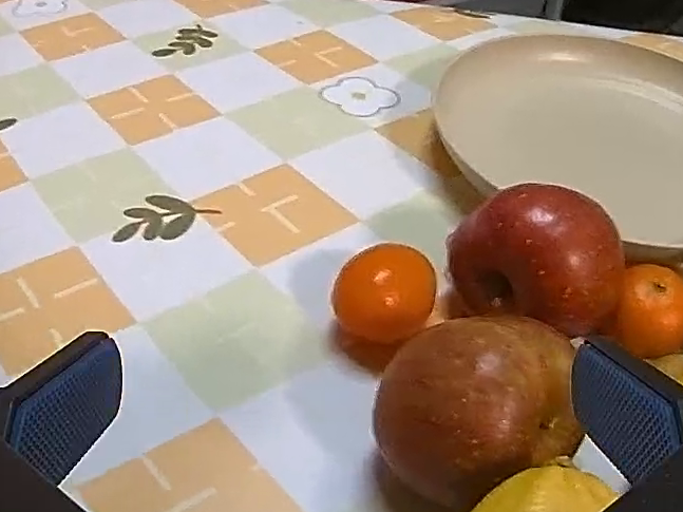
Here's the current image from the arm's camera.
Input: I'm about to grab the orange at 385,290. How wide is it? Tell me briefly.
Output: 3.9 centimetres or so.
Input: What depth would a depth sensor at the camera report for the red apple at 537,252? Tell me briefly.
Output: Maybe 26.8 centimetres.
